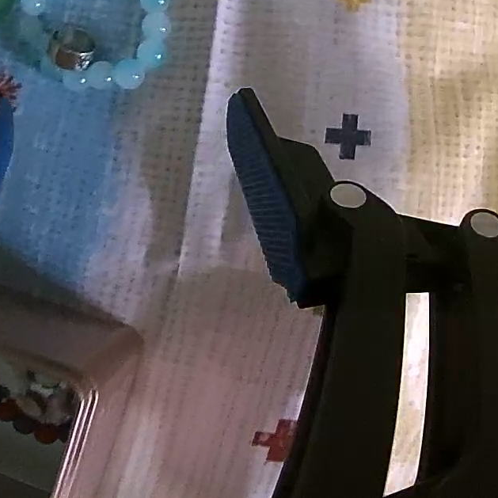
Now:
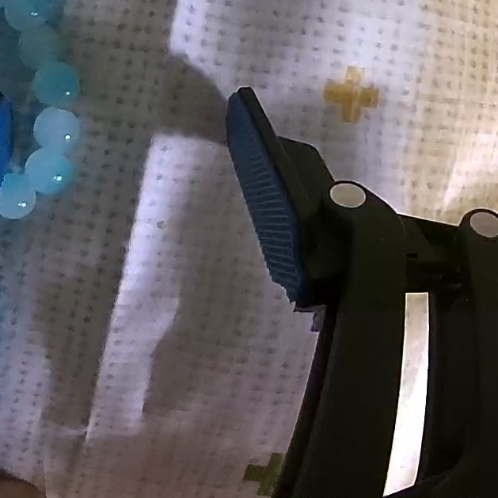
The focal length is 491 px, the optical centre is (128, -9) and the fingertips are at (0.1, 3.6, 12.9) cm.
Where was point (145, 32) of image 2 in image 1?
out of view
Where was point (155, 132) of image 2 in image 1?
[217, 22]
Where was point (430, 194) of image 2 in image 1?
[421, 64]
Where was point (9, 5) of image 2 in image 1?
out of view
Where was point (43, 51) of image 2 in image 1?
out of view
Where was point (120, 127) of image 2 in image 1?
[196, 22]
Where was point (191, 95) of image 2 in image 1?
out of view
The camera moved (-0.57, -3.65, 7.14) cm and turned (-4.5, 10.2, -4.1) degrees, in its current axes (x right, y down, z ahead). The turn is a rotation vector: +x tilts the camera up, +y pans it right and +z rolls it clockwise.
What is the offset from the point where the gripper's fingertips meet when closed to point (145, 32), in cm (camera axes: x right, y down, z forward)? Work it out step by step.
Same point in image 1: out of view, so can't triangulate
Estimated depth ~ 12.8 cm
Right of the camera = (x - centre x) * depth / focal length = (145 - 128) * 12.8 / 491 = 0.4 cm
Down from the camera = (y - centre y) * depth / focal length = (32 - (-9)) * 12.8 / 491 = 1.1 cm
Offset = (right, down, depth) - fingertips = (0.4, 1.1, 12.8) - (0.1, 3.6, 12.9) = (0.3, -2.5, -0.1) cm
Between the fingers? no
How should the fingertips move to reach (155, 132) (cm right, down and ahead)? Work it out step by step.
Same point in image 1: (217, 22)
Lens distortion: small
Without the rotation = (217, 22) rotated by (4.5, -10.2, 4.1) degrees = (128, -14)
Disparity in y = -14 - 132 = -146 px
Pixels from centre = -14 - (-9) = -5 px
Depth = (focal length * move down - pixels from centre * move ahead) / disparity = (491 * (-3.65) - (-5) * 7.14) / (-146) = (-1792.15 - (-35.7)) / (-146) = -1756.45 / (-146) = 12.0 cm
Right of the camera ~ 0.7 cm
Down from the camera ~ 3.6 cm
Offset = (right, down, depth) - fingertips = (0.7, 3.6, 12.0) - (0.1, 3.6, 12.9) = (0.6, 0.0, -0.9) cm
Between the fingers? yes
